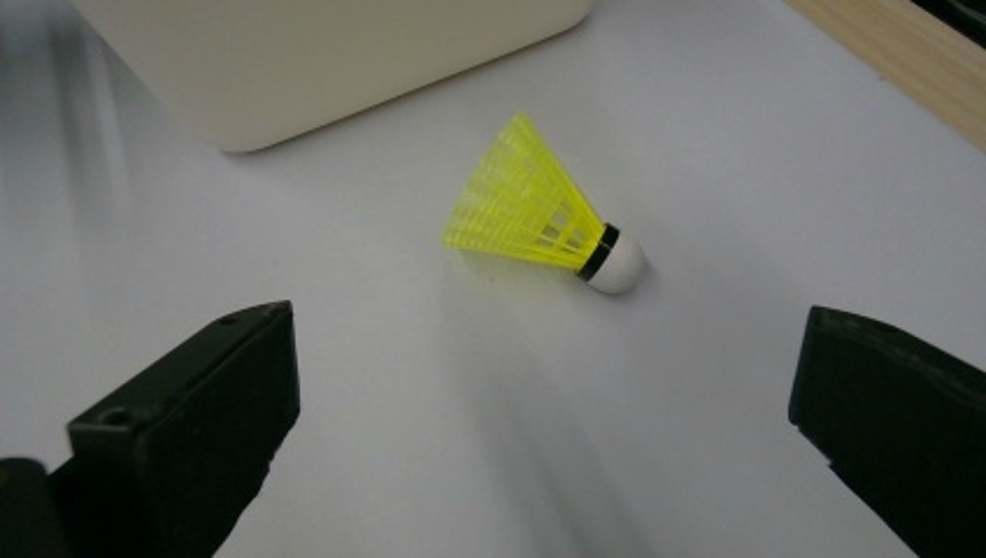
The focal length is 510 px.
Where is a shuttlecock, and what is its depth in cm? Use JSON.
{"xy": [524, 217], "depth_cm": 20.4}
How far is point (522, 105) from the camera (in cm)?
27.8
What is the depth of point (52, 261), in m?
0.249
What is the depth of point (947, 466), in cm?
6.5
